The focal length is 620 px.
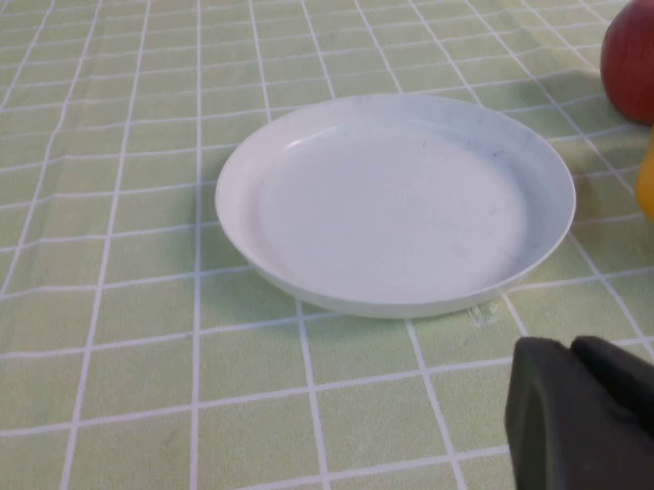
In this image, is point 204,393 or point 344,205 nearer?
point 204,393

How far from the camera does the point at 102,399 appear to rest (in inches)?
10.32

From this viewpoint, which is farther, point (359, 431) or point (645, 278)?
point (645, 278)

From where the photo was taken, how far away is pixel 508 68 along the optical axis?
46.4cm

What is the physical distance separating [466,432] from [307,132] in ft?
0.728

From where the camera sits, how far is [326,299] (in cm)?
27.5

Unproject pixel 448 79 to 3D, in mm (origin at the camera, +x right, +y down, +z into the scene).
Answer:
(92, -133, 459)

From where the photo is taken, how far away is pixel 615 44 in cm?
37.7

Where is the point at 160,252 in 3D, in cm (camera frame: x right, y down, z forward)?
(-8.6, -0.3, 33.0)

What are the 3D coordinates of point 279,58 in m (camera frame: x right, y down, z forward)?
(-0.036, -0.162, 0.502)

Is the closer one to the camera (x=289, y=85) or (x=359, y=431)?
(x=359, y=431)

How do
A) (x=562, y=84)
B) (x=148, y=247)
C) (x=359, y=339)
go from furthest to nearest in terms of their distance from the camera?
(x=562, y=84) > (x=148, y=247) > (x=359, y=339)

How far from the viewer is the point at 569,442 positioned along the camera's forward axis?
0.076 metres

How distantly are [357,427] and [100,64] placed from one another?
39.7cm

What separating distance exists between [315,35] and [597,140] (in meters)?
0.258

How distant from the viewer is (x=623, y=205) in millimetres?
338

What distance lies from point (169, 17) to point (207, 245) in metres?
0.337

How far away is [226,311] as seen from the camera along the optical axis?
0.969 feet

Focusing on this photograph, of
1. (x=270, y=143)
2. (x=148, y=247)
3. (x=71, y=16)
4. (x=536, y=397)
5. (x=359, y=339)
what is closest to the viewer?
(x=536, y=397)

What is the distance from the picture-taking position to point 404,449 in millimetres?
237

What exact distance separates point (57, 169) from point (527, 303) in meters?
0.293

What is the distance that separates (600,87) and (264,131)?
240mm

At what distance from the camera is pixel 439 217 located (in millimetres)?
336
